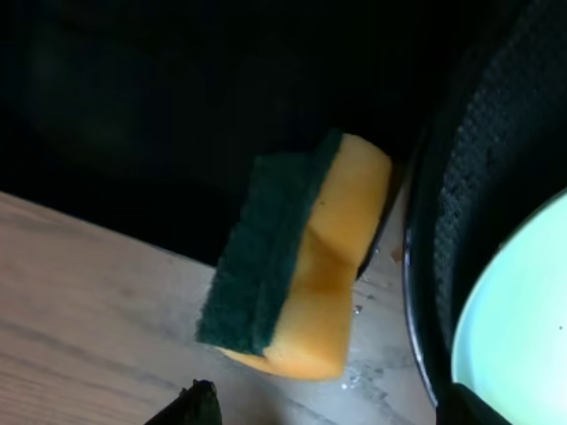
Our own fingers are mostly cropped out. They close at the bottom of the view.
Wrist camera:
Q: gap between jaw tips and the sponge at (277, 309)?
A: 0.053 m
